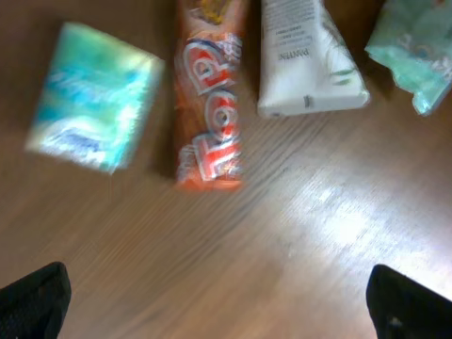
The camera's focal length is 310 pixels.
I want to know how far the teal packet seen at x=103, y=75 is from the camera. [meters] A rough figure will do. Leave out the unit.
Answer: 0.19
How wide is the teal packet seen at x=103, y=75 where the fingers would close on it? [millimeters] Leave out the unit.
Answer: 70
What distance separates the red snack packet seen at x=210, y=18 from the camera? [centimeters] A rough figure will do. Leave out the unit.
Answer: 20
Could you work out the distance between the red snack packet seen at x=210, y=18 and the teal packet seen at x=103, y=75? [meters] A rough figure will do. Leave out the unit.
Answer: 0.08
